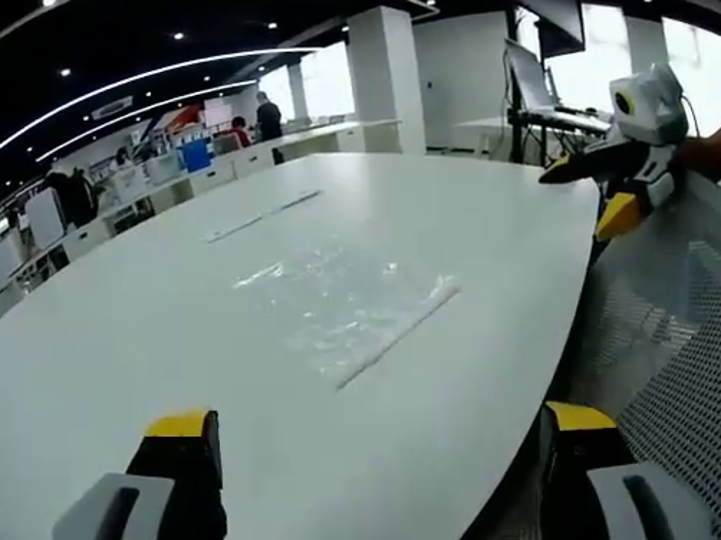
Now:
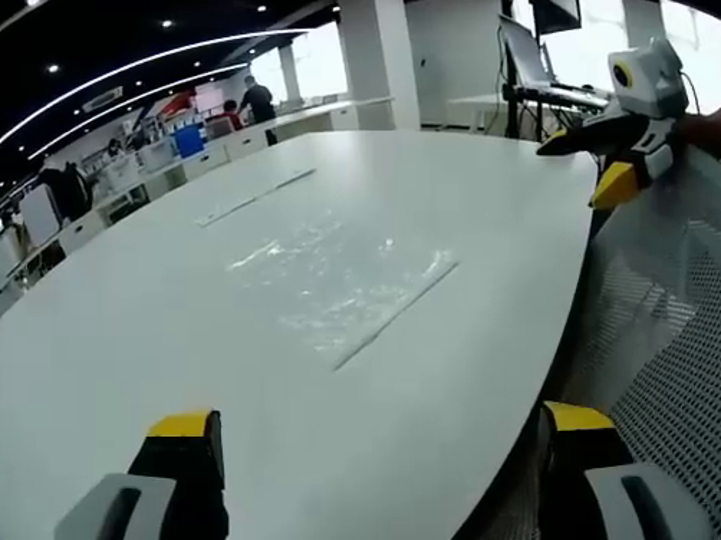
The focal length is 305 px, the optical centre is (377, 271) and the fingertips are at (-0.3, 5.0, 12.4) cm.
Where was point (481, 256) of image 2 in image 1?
[483, 283]
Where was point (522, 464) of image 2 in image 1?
[520, 483]
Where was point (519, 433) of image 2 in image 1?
[516, 452]
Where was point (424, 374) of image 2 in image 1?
[424, 396]
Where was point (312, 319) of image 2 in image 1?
[315, 340]
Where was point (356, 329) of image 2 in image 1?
[358, 351]
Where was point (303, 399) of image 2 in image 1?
[305, 416]
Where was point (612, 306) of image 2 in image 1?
[612, 331]
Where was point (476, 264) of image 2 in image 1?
[477, 291]
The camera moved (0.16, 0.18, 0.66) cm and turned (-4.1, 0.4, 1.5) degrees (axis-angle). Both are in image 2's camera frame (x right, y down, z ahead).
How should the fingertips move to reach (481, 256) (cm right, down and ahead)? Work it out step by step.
In image 1: (483, 283)
Lens distortion: small
Corrected for the turn = (483, 283) rotated by (4.1, -0.4, -1.5) degrees = (481, 258)
Shift in y = 258 - 256 = 2 px, too small to triangulate
Estimated depth ~ 31.2 cm
Right of the camera ~ 11.2 cm
Down from the camera ~ -1.7 cm
Offset = (right, down, depth) - fingertips = (11.2, -1.7, 31.2) - (-0.3, 5.0, 12.4) = (11.5, -6.7, 18.8) cm
If I closed now, would that point be between the fingertips? no
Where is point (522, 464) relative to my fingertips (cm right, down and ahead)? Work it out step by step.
In image 1: (520, 483)
Lens distortion: too large to triangulate
Estimated depth ~ 14.6 cm
Right of the camera ~ 9.0 cm
Down from the camera ~ 12.0 cm
Offset = (right, down, depth) - fingertips = (9.0, 12.0, 14.6) - (-0.3, 5.0, 12.4) = (9.3, 7.0, 2.2) cm
If I closed now, would that point be between the fingertips? no
